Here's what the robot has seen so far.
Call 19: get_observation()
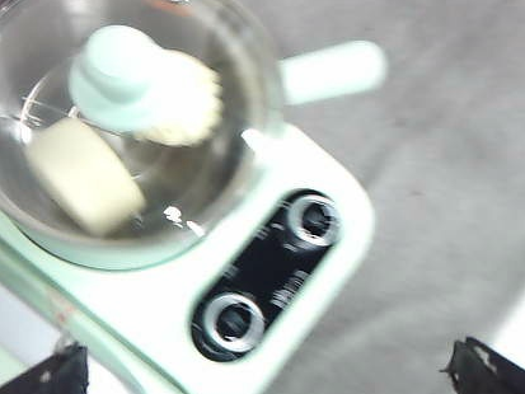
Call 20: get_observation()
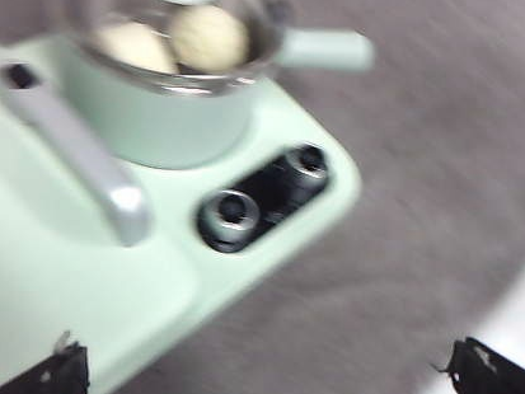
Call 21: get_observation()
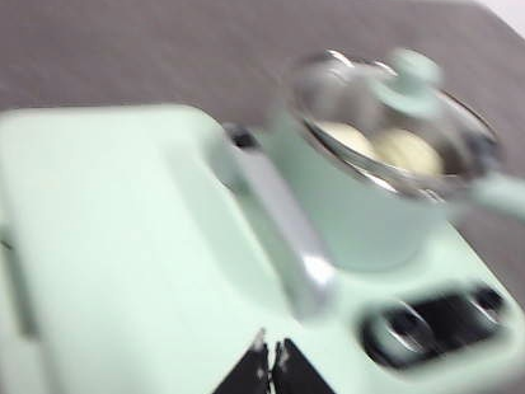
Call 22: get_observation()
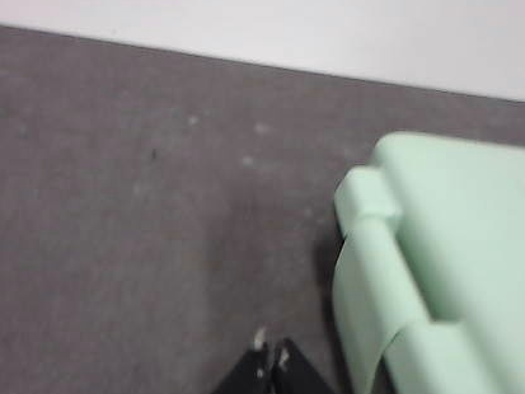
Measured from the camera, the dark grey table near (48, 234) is 0.346 m away.
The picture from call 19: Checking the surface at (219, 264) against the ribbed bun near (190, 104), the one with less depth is the ribbed bun near (190, 104).
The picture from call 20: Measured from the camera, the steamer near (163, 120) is 0.382 m away.
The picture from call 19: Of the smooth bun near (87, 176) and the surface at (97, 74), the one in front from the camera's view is the surface at (97, 74).
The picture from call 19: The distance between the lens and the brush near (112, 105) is 0.265 m.
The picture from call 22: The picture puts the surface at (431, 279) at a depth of 0.244 m.
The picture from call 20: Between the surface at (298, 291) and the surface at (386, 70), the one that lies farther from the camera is the surface at (386, 70).
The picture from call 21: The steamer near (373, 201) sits 0.369 m from the camera.
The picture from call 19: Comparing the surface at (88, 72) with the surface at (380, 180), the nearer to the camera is the surface at (88, 72).
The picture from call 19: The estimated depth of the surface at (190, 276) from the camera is 0.364 m.
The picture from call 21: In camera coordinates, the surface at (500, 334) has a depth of 0.415 m.
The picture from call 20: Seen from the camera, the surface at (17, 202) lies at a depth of 0.352 m.
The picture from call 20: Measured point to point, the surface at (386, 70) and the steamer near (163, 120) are 0.344 m apart.
